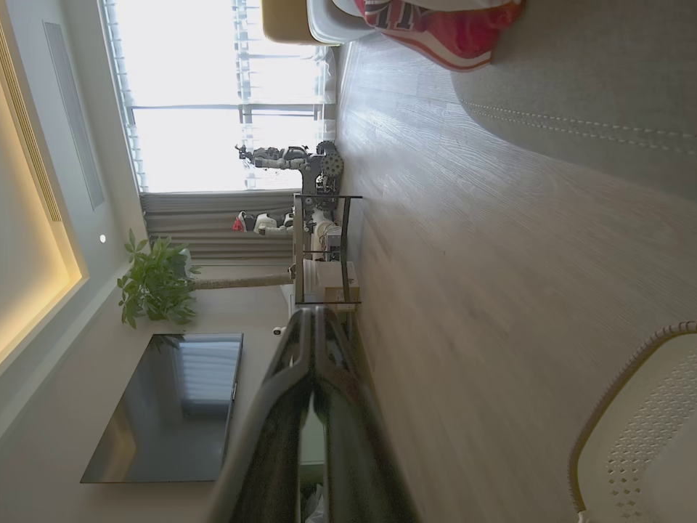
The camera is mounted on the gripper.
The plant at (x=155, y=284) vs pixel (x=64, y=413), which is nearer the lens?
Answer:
pixel (x=64, y=413)
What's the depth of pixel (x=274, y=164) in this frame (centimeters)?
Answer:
323.5 cm
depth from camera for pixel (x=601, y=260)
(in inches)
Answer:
24.3 in
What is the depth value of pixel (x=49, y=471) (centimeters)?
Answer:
212.0 cm
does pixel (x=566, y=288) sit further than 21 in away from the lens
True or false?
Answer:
true
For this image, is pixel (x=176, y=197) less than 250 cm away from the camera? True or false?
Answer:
false
